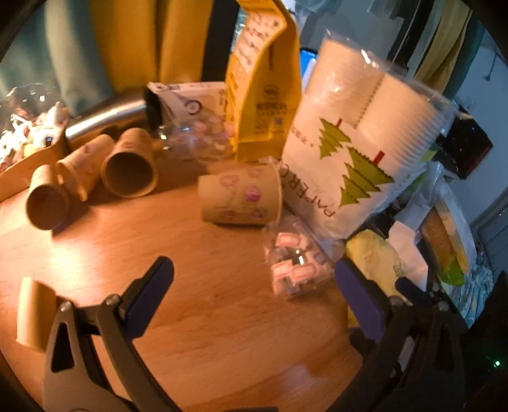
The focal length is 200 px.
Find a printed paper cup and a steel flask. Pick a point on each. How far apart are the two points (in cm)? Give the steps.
Printed paper cup: at (240, 197), depth ≈ 19.4 cm
Steel flask: at (105, 119), depth ≈ 21.4 cm
Gap across the image ≈ 24.9 cm
Depth gap = 21.4 − 19.4 = 2.0 cm
Distance = √(gap across the image² + depth gap²) = √(24.9² + 2.0²) = 25.0 cm
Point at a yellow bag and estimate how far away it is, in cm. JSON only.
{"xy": [263, 79], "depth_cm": 20.5}
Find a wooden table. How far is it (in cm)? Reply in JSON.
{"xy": [222, 332], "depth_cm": 16.6}
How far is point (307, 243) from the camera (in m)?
0.182
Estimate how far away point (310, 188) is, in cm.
21.5
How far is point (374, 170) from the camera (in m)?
0.149
